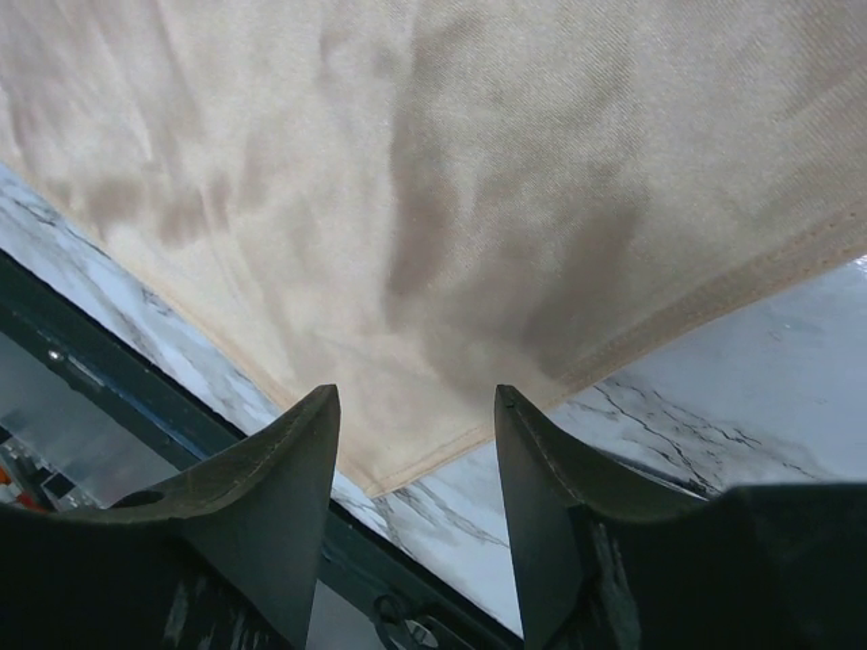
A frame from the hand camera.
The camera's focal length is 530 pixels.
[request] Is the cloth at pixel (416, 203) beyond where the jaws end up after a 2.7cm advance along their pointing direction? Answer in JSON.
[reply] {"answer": true}
